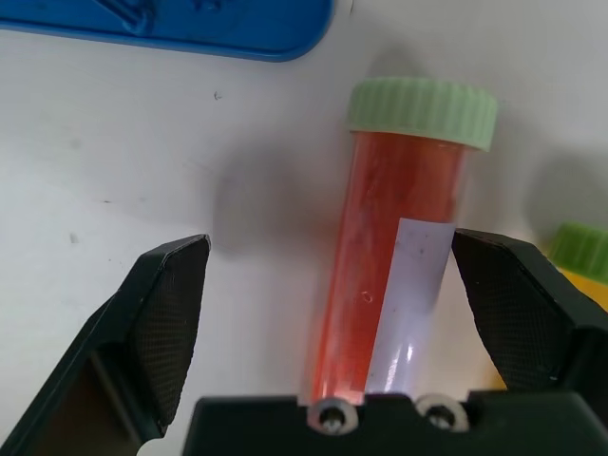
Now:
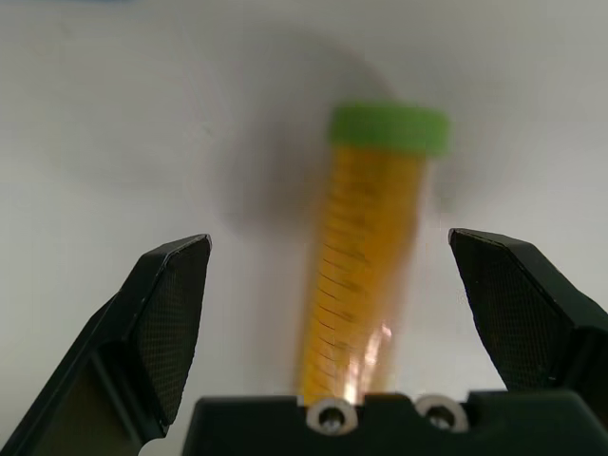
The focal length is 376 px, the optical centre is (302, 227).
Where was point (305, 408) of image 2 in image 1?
on the gripper
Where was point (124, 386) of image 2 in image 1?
on the gripper
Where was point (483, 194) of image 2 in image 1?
out of view
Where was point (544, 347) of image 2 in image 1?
on the gripper
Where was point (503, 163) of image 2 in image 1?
out of view
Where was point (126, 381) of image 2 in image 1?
on the gripper
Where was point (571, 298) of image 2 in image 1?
on the gripper
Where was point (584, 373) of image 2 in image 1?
on the gripper
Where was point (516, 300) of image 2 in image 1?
on the gripper
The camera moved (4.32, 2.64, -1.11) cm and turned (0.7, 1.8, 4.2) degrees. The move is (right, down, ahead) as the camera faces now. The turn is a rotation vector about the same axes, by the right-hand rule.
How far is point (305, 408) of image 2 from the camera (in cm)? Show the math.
In image 1: it moves with the camera, so can't triangulate
Depth by eye ≈ 5.5 cm
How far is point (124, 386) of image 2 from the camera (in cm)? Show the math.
In image 1: it moves with the camera, so can't triangulate
Depth by eye ≈ 6.2 cm
